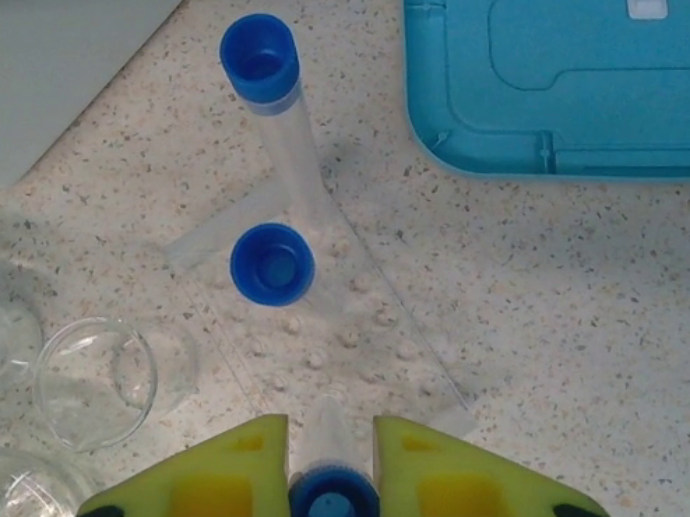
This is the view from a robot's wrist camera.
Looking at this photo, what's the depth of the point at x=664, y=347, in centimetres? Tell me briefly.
Measured from the camera, the point at x=664, y=347 is 25.6cm away.
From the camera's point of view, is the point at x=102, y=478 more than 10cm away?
Yes
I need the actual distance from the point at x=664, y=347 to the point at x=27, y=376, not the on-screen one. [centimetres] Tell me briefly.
From the point at x=664, y=347 to the point at x=27, y=376 it is 30.3cm.
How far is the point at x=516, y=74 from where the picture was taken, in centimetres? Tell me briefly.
In camera coordinates, the point at x=516, y=74 has a depth of 27.2cm.
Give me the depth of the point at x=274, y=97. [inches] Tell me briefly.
From the viewpoint of this photo, the point at x=274, y=97 is 4.3in away.
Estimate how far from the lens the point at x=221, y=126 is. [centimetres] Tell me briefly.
From the viewpoint of this photo, the point at x=221, y=126 is 27.7cm away.
